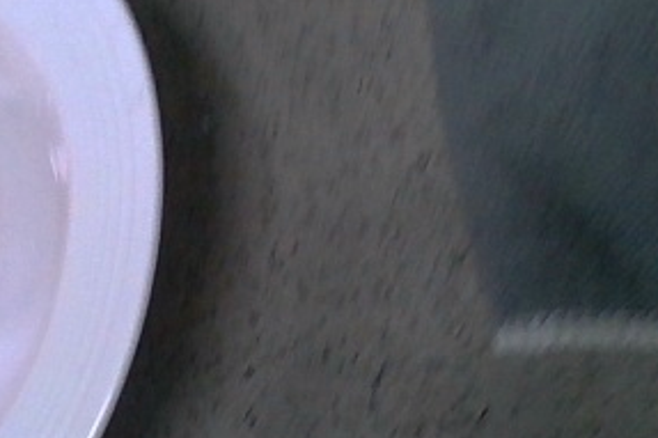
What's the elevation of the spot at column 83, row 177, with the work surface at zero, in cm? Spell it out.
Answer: two centimetres
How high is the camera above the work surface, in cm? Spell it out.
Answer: nineteen centimetres
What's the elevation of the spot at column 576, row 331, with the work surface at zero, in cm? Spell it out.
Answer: zero centimetres
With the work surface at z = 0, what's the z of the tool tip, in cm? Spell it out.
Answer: ten centimetres
